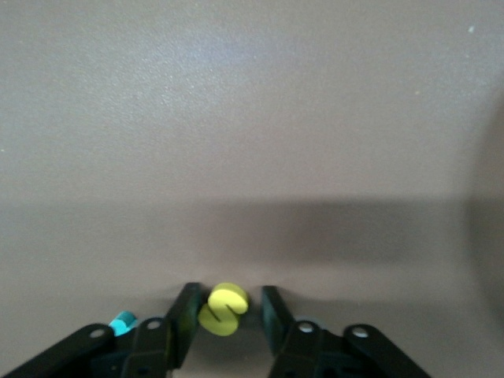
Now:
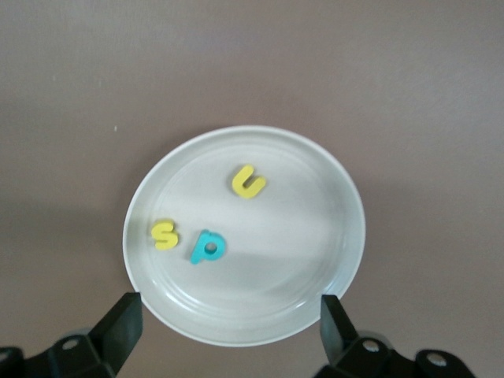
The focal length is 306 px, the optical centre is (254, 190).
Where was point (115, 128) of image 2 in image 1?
[470, 32]
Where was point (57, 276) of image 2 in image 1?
[381, 324]
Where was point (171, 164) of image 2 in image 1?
out of view
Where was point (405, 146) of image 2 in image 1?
out of view
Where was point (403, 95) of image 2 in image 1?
out of view
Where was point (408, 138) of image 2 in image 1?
out of view
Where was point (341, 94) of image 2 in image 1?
out of view
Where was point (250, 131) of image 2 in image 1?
out of view
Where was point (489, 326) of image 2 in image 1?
out of view
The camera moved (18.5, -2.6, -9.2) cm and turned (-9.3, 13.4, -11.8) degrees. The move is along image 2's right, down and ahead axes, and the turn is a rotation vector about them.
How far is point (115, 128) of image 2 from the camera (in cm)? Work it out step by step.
Same point in image 1: (470, 32)
Lens distortion: small
Corrected for the turn = (470, 32) rotated by (9.3, -13.4, 11.8) degrees = (419, 31)
Parallax in x = 419 - 115 = 304 px
Pixels from centre = 419 - 254 = 165 px
Depth = (focal length · move right - pixels from centre · move ahead) / parallax = (306 · 18.5 - 165 · (-9.2)) / 304 = (5661 - (-1518)) / 304 = 7179 / 304 = 23.6 cm
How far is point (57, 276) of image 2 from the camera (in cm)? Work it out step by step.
Same point in image 1: (381, 324)
Lens distortion: small
Corrected for the turn = (381, 324) rotated by (9.3, -13.4, 11.8) degrees = (277, 276)
Parallax in x = 277 - 57 = 220 px
Pixels from centre = 277 - 254 = 23 px
Depth = (focal length · move right - pixels from centre · move ahead) / parallax = (306 · 18.5 - 23 · (-9.2)) / 220 = (5661 - (-211.6)) / 220 = 5872.6 / 220 = 26.7 cm
